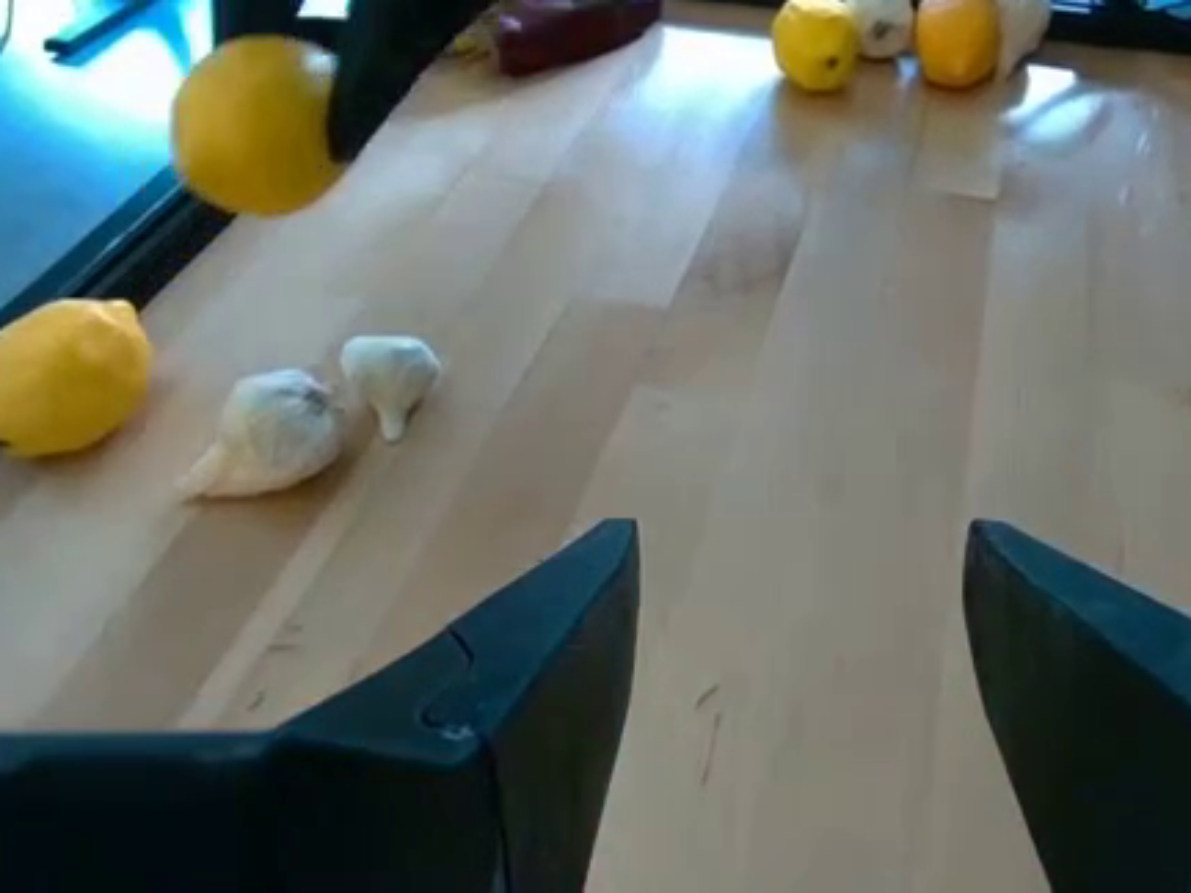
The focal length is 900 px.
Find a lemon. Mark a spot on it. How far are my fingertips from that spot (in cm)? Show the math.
Where the fingertips would meet: at (809, 561), depth ≈ 11.0 cm
Lemon: at (62, 370), depth ≈ 33.8 cm
Forward = object depth - fingertip depth = 33.8 - 11.0 = 22.8 cm
Right of the fingertips ≈ -26.4 cm
Down from the fingertips ≈ -3.2 cm
Distance = √(forward² + right² + down²) = √(22.8² + (-26.4)² + (-3.2)²) = 35.0 cm
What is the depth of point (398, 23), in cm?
26.7
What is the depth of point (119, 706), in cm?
28.8
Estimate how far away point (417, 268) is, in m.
0.432
